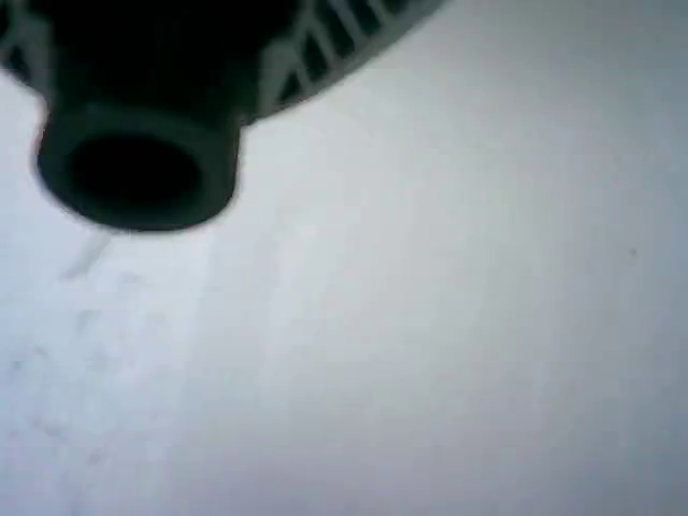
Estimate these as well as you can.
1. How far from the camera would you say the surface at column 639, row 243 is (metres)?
0.142
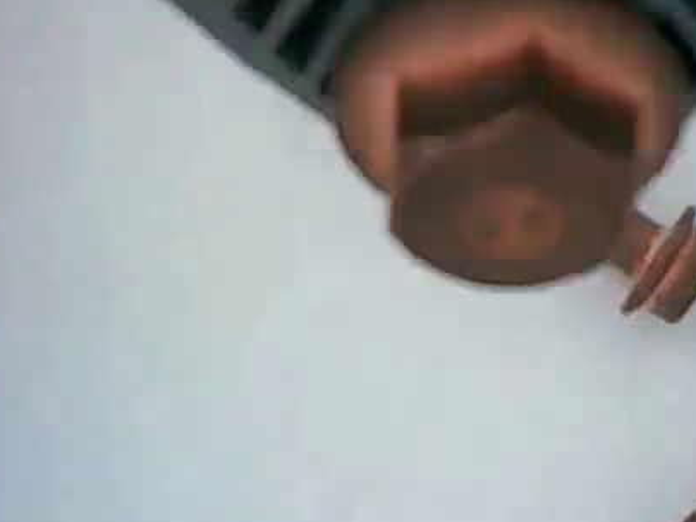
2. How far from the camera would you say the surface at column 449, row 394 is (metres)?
0.167
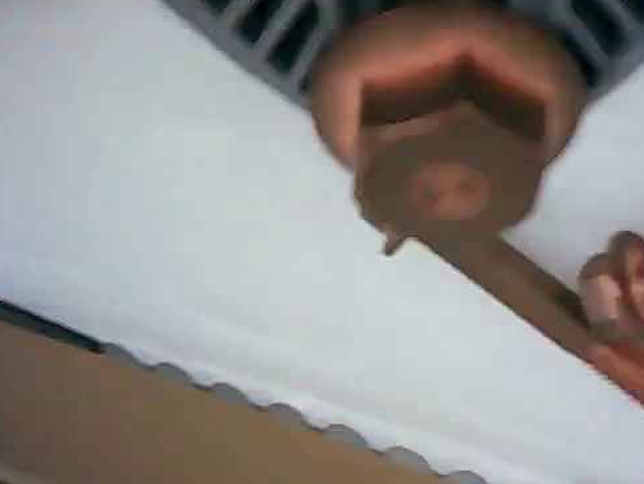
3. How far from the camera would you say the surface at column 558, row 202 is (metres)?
0.065
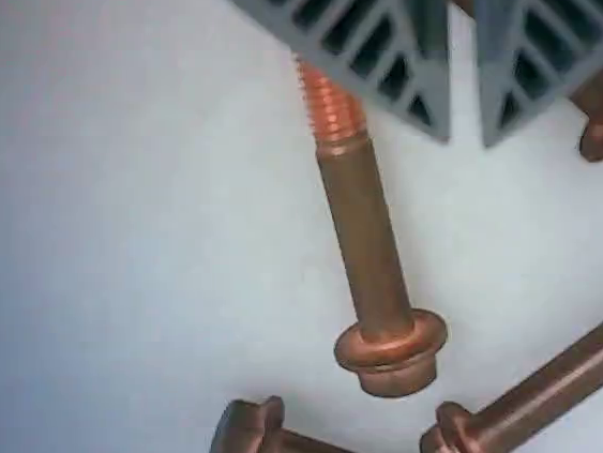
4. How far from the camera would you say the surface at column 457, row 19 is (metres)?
0.046
